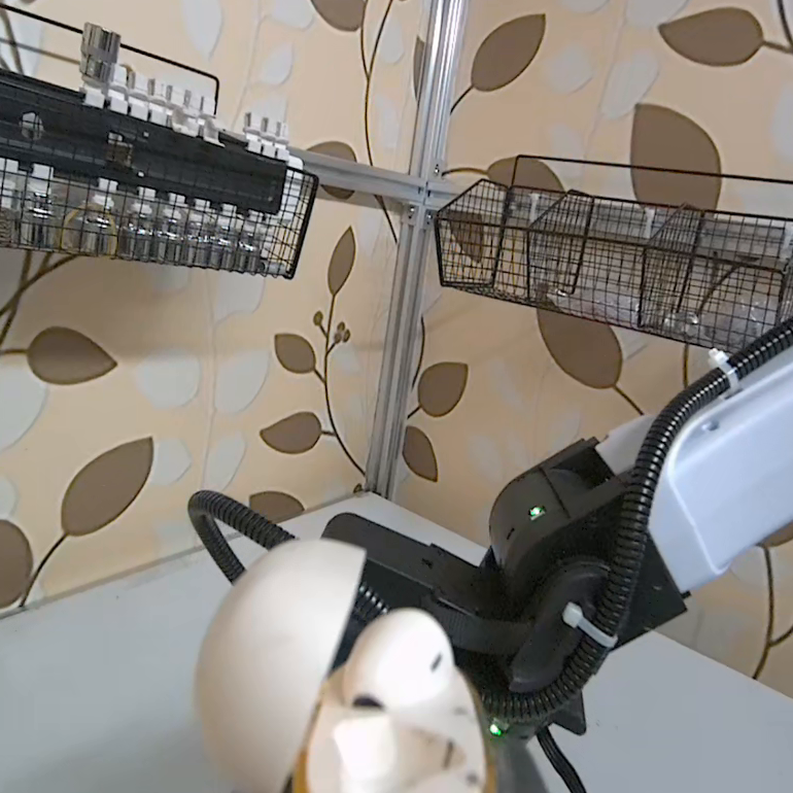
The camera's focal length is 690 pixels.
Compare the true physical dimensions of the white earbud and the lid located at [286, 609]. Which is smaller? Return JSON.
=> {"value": "white earbud"}
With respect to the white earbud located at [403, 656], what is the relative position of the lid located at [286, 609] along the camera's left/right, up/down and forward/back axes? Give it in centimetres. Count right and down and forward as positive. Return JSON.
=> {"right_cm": -1.4, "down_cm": -0.6, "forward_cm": -0.2}
